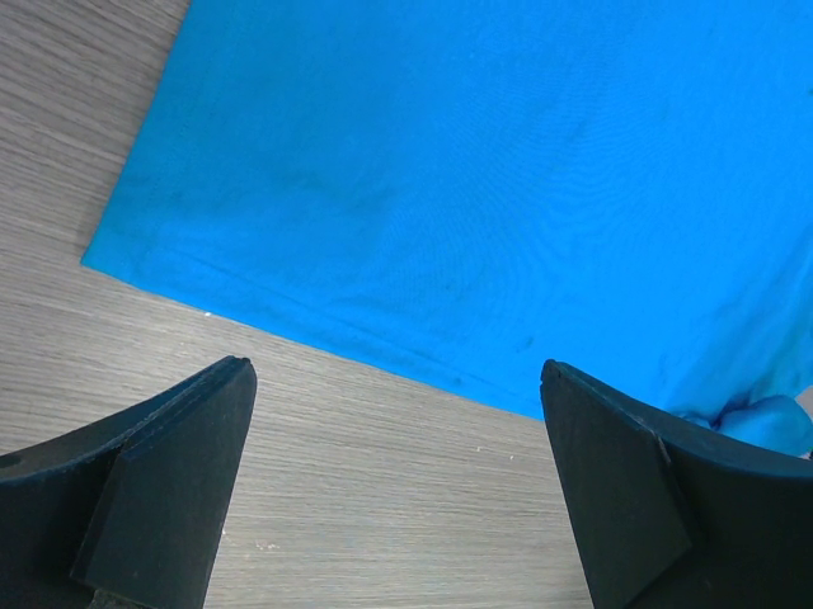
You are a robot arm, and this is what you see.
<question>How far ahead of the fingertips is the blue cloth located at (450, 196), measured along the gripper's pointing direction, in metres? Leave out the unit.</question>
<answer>0.128</answer>
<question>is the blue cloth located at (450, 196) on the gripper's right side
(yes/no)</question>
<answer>Yes</answer>
